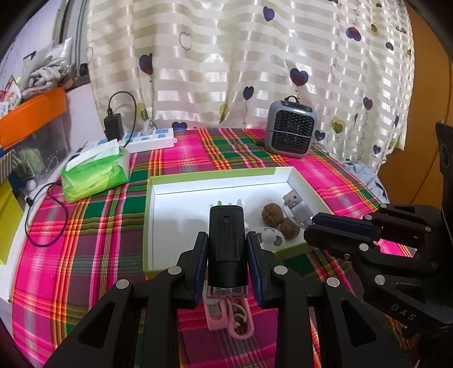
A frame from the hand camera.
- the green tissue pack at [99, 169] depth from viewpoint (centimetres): 24
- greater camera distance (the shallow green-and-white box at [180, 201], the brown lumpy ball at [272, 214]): shallow green-and-white box
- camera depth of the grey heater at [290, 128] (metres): 0.36
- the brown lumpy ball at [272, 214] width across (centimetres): 3
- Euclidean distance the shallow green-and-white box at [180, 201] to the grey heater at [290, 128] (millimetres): 284
